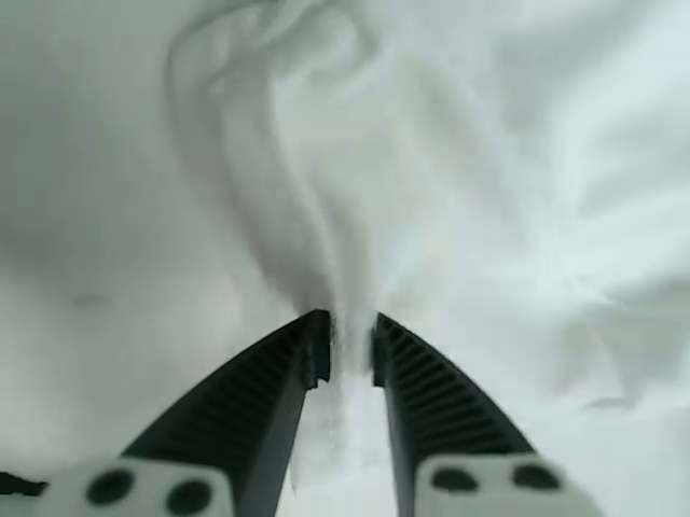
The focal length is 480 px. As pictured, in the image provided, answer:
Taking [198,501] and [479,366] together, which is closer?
[198,501]

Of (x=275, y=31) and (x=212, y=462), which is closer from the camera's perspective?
(x=212, y=462)

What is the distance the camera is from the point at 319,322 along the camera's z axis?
4.97 inches

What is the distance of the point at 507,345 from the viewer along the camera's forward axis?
153 mm

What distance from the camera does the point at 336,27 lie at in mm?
120

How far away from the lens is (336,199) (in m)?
0.14

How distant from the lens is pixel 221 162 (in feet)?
0.43

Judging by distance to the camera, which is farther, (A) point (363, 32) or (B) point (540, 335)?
(B) point (540, 335)

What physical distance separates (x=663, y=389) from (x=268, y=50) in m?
0.16

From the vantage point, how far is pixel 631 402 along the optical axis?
0.533 feet

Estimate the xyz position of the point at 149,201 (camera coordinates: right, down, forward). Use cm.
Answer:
(-5.7, -1.6, 13.4)

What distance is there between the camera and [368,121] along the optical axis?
13.0 cm

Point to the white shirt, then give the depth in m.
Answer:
[325, 215], 0.136 m

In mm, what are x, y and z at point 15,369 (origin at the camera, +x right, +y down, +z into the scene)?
(-105, 34, 149)

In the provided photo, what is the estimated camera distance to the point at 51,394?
0.15 meters

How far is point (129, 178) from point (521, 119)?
106 millimetres

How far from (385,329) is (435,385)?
29mm
